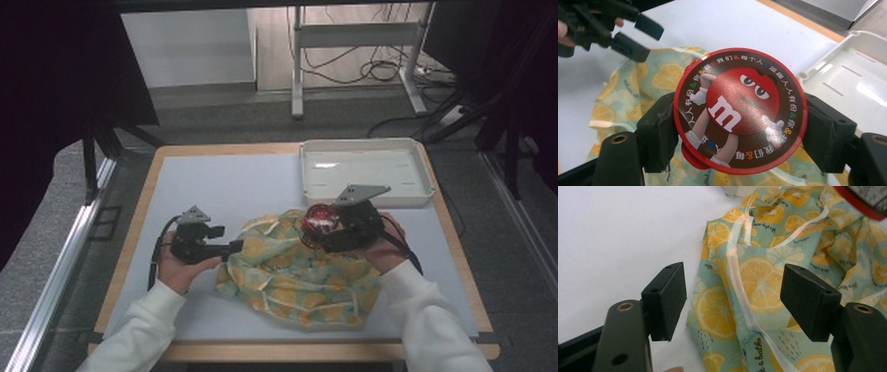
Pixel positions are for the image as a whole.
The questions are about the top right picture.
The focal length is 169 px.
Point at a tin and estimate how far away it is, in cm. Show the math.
Position in the image: (739, 111)
Opposite edges: (673, 111), (807, 111)
Size in pixels = 807 - 673 = 134 px
Real size ≈ 6.3 cm
Distance = focal length * real size / size in pixels = 169 * 6.3 / 134 = 7.9 cm
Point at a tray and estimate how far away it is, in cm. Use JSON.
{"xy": [853, 77], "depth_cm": 28.9}
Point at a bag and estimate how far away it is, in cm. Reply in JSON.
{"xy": [631, 89], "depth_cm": 21.5}
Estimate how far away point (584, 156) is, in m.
0.22
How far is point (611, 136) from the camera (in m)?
0.07
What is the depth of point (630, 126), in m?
0.19
